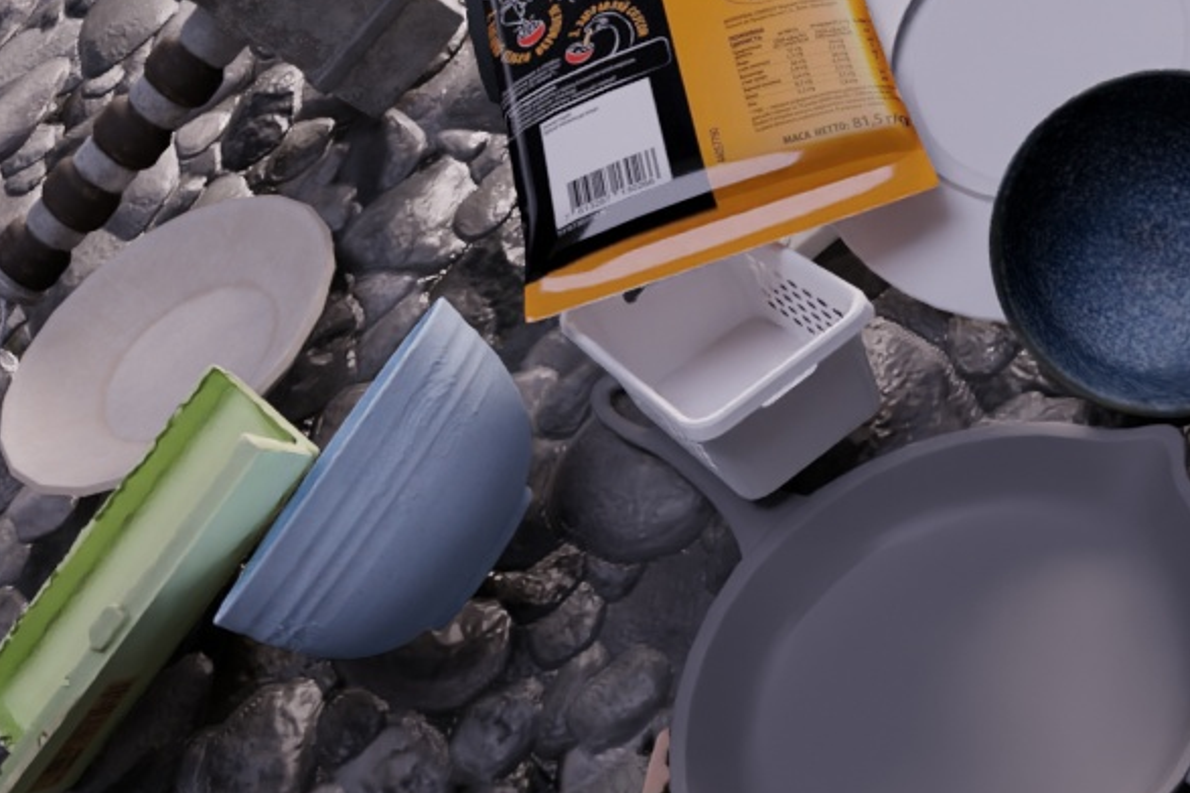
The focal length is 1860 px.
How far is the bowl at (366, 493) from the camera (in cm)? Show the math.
Endpoints: (475, 329), (264, 645)
True size: about 14.8 cm
Size in the image = sqrt((475 - 264)^2 + (645 - 329)^2) = 380 px
Distance from the camera = focal length * true size / size in the image = 1860 * 14.8 / 380 = 72.4 cm
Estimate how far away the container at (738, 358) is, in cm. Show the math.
Endpoints: (587, 305), (777, 493)
True size: about 10.0 cm
Size in the image = sqrt((777 - 587)^2 + (493 - 305)^2) = 267 px
Distance from the camera = focal length * true size / size in the image = 1860 * 10.0 / 267 = 69.7 cm
